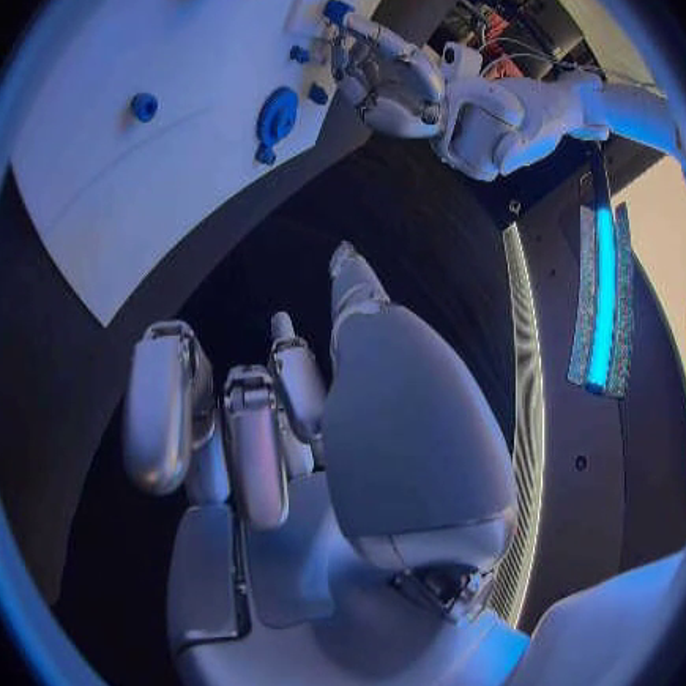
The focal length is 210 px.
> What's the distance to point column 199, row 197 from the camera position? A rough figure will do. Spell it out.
seven inches
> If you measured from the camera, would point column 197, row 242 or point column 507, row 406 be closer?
point column 197, row 242
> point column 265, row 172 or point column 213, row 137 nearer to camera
point column 213, row 137
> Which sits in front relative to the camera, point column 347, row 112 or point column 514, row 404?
point column 347, row 112
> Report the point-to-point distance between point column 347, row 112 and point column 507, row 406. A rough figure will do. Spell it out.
fifty-seven inches
